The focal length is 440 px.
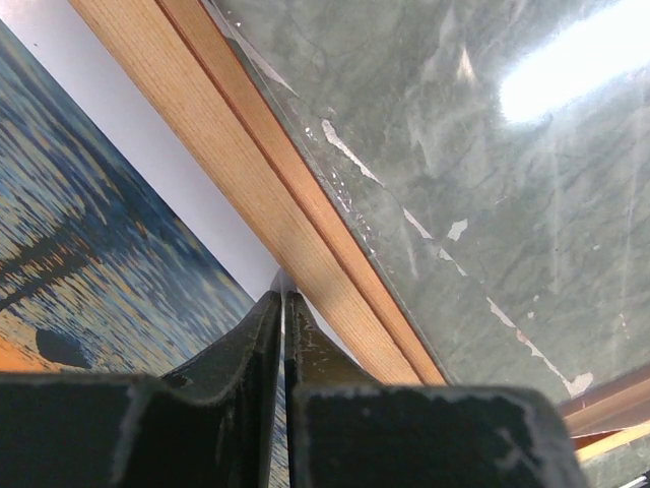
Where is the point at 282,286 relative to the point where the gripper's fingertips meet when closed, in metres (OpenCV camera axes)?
(0.001, -0.005, -0.004)

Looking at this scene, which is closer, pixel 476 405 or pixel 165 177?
pixel 476 405

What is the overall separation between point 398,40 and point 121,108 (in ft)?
0.245

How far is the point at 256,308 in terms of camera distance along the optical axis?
0.122 meters

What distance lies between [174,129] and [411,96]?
0.220 ft

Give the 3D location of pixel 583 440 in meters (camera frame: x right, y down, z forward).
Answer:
(0.139, 0.106, 0.242)

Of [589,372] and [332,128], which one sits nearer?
[332,128]

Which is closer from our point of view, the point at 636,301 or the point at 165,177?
the point at 165,177

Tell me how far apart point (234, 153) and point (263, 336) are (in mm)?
50

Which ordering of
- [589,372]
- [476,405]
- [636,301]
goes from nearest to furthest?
1. [476,405]
2. [636,301]
3. [589,372]

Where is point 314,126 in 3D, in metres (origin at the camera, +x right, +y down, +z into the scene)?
(-0.003, -0.034, 0.126)

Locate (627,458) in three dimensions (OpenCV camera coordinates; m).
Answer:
(0.182, 0.129, 0.272)

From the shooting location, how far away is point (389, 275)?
6.33 inches

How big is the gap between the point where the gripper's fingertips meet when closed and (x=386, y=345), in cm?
4.9

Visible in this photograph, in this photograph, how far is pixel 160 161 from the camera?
0.382 feet

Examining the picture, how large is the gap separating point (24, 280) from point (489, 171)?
151 millimetres

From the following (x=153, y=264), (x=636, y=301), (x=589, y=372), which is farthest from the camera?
(x=589, y=372)

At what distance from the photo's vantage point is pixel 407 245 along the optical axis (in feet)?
0.511

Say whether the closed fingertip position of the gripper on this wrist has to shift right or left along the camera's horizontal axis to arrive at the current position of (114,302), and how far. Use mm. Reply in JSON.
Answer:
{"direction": "left", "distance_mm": 54}

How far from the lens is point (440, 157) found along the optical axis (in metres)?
0.140

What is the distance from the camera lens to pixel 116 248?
5.09 inches

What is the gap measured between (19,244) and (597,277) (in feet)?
0.685

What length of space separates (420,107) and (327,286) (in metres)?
0.063

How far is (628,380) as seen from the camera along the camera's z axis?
0.224 metres

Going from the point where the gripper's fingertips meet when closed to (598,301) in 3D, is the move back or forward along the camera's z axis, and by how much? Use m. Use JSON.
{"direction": "forward", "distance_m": 0.042}

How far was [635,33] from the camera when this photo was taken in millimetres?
131

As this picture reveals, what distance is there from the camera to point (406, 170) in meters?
0.140
